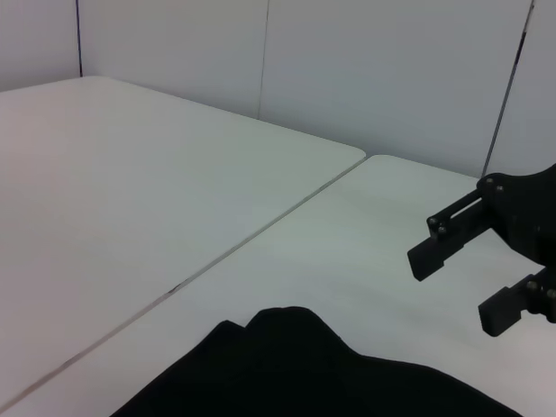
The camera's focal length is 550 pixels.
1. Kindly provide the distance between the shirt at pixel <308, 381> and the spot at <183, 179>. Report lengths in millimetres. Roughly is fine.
376 mm
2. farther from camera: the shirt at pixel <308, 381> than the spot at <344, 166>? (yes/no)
no
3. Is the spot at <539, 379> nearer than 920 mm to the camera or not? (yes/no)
yes
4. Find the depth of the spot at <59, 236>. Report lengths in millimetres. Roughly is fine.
541 mm
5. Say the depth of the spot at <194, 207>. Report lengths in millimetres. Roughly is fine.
627 mm
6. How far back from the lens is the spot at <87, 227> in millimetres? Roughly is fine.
561 mm
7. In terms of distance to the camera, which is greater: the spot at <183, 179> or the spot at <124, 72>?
the spot at <124, 72>
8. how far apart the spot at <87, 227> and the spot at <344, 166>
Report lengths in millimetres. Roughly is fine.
382 mm
